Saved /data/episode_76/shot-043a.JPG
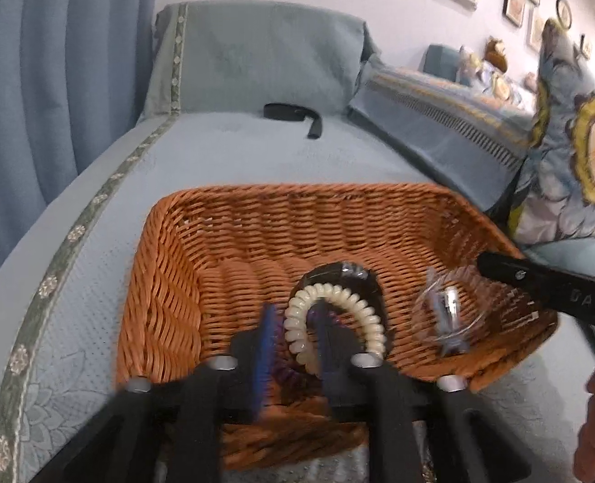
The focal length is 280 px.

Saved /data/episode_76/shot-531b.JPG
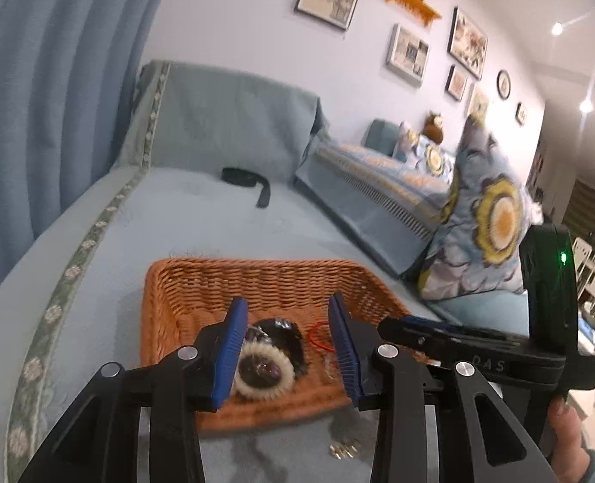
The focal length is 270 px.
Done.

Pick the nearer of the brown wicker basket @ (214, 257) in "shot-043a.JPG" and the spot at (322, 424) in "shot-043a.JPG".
The closer one is the spot at (322, 424) in "shot-043a.JPG".
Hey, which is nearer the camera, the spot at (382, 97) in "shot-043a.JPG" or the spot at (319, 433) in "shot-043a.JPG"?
The spot at (319, 433) in "shot-043a.JPG", by the look of it.
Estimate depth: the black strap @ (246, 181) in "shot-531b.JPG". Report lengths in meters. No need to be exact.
Approximately 0.93 m.
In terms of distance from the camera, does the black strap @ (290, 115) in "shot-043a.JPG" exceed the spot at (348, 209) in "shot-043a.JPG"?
yes
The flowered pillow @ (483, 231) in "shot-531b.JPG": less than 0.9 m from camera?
yes
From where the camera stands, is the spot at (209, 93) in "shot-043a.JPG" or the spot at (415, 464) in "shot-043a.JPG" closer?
Going with the spot at (415, 464) in "shot-043a.JPG".
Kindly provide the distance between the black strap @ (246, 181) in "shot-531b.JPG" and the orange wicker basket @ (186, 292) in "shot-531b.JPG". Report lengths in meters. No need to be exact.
roughly 0.71 m
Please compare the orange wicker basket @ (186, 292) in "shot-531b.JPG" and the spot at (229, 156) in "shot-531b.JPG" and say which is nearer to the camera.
Looks like the orange wicker basket @ (186, 292) in "shot-531b.JPG".
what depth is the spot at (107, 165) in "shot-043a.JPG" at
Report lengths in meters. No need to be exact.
Roughly 0.43 m from the viewpoint.
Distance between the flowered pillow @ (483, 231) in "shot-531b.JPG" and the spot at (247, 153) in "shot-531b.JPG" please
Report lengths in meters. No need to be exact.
Straight line: 0.88 m.
